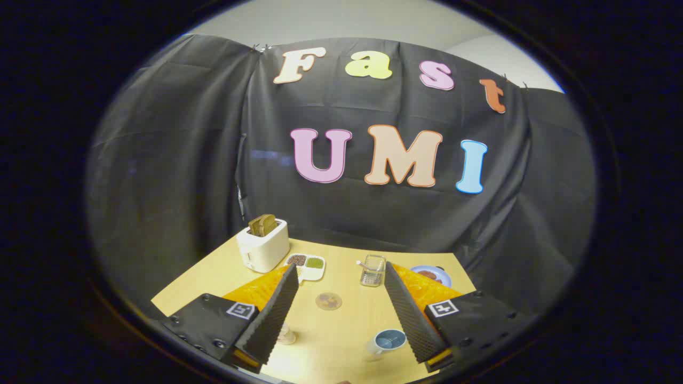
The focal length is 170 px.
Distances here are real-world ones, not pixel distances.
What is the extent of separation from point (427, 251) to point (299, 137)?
3.252ft

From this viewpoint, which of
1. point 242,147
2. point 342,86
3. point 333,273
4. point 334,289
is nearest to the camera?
point 334,289

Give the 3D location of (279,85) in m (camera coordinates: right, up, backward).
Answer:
(-0.377, 0.739, -0.739)

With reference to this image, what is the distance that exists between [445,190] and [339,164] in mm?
556

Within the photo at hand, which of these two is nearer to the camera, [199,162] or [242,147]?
[199,162]

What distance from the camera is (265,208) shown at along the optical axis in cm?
94.2

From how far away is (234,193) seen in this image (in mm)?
899

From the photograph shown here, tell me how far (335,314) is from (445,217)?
29.84 inches

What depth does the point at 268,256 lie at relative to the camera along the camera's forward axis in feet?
1.80

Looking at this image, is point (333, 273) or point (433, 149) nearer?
point (333, 273)

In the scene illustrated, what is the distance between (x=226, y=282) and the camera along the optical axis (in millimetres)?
450

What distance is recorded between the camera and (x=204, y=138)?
2.087 feet

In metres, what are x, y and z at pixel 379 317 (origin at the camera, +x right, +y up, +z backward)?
(0.102, -0.415, -0.407)

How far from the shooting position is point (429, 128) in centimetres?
72.0

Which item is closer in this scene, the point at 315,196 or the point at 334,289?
the point at 334,289

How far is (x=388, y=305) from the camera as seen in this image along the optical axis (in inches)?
18.04

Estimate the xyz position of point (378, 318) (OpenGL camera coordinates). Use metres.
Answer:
(0.097, -0.417, -0.403)

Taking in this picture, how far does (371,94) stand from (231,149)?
2.746ft

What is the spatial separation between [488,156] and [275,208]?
1.26 meters

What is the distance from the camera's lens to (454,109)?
666 mm

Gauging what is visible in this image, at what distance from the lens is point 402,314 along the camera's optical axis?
8.4cm

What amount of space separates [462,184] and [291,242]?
3.049 feet

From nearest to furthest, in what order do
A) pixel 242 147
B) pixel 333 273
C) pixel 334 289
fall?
pixel 334 289
pixel 333 273
pixel 242 147
